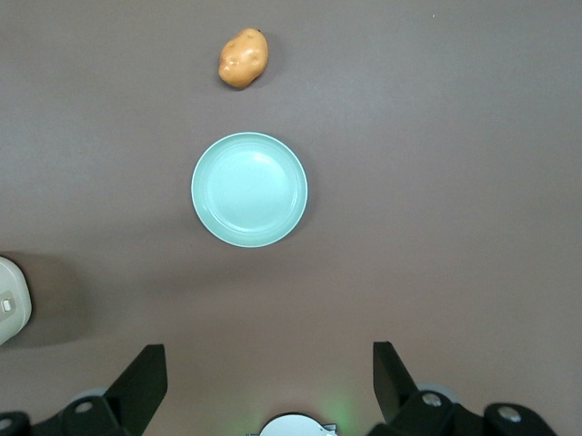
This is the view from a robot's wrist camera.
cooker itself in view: False
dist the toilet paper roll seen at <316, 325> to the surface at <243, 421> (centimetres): Not found
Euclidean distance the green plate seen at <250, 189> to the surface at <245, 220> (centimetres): 5.6
